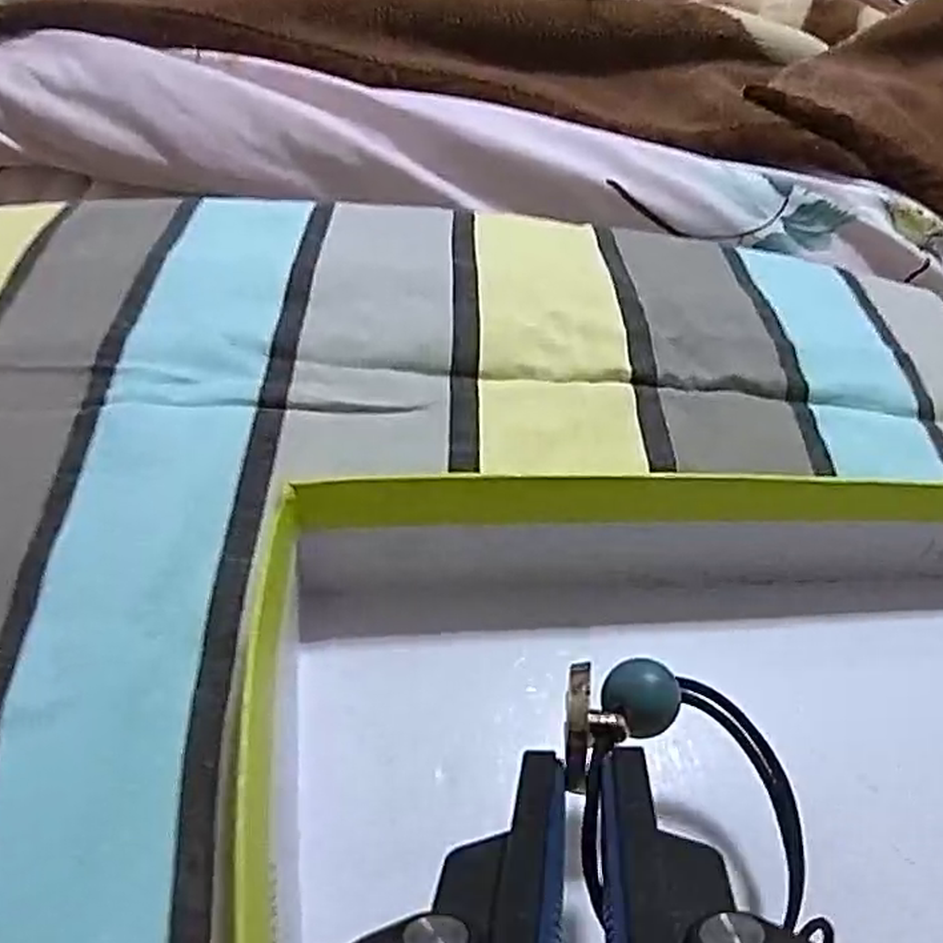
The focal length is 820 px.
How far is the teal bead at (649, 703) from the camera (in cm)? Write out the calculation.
Actual size ~ 1.3 cm
Endpoints: (614, 668), (671, 725)
Size in pixels = sqrt((671 - 614)**2 + (725 - 668)**2) = 81 px
Depth = focal length * actual size / size in pixels = 820 * 1.3 / 81 = 13.2 cm
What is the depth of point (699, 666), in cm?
17.8
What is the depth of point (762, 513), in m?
0.180
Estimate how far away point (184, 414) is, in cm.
19.5
